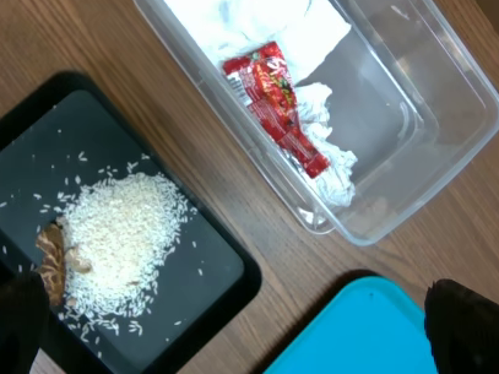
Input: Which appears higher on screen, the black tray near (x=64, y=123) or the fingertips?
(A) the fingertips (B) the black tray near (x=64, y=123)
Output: B
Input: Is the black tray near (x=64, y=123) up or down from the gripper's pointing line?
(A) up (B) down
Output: B
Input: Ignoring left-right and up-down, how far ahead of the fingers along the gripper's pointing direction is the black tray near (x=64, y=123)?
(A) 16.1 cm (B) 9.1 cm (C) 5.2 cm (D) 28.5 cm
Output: D
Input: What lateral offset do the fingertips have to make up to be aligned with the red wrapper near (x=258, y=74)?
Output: Right by 1.7 cm
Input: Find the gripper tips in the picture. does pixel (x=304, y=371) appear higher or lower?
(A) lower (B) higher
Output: A
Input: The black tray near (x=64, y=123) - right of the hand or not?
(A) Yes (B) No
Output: B
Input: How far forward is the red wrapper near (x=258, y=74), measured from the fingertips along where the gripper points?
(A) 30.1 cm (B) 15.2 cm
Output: A
